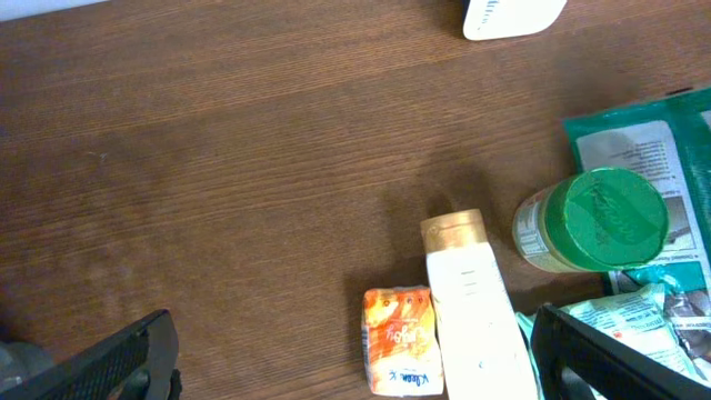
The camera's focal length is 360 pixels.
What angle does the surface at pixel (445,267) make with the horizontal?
32°

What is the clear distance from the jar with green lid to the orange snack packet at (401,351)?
0.079m

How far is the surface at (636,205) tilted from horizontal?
3°

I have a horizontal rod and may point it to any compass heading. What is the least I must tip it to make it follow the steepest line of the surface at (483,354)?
7°

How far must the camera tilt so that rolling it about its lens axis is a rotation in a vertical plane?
77°

